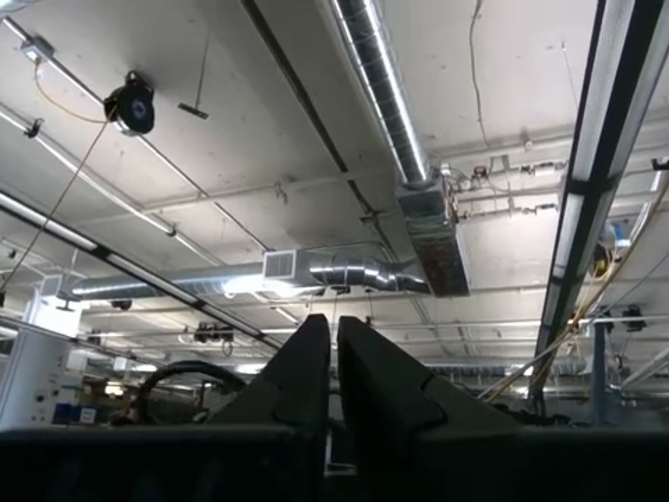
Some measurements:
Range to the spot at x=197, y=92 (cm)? The camera is 204.3 cm from the spot at x=197, y=92.
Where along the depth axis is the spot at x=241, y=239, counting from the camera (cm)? It's roughly 327.6 cm from the lens.
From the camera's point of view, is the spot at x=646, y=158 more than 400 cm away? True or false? false
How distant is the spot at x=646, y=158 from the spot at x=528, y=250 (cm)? About 89.9 cm.
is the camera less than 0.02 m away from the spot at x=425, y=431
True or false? false
